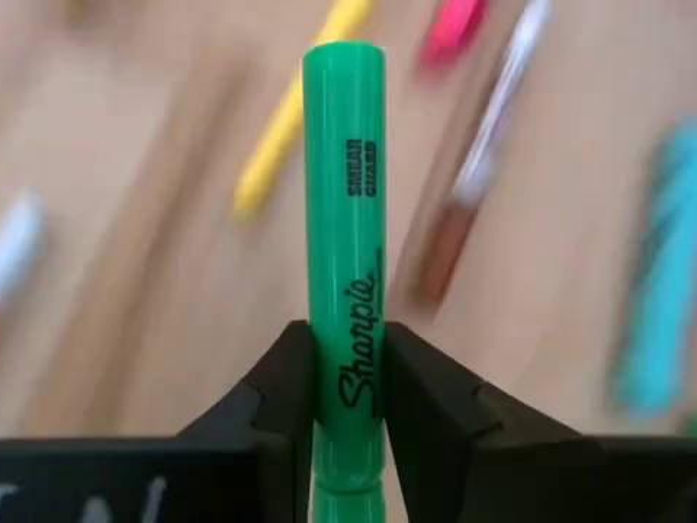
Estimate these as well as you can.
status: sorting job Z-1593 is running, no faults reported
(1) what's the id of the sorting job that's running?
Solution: Z-1593
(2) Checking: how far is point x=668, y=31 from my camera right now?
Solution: roughly 24.5 cm
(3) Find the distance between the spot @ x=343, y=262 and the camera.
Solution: roughly 9.5 cm
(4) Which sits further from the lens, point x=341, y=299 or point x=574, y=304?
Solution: point x=574, y=304
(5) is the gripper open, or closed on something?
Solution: closed on something
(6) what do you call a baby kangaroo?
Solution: a joey
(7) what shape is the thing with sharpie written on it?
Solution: it's a long, narrow cylinder.
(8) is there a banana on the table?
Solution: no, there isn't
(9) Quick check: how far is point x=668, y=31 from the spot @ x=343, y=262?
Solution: roughly 24.6 cm
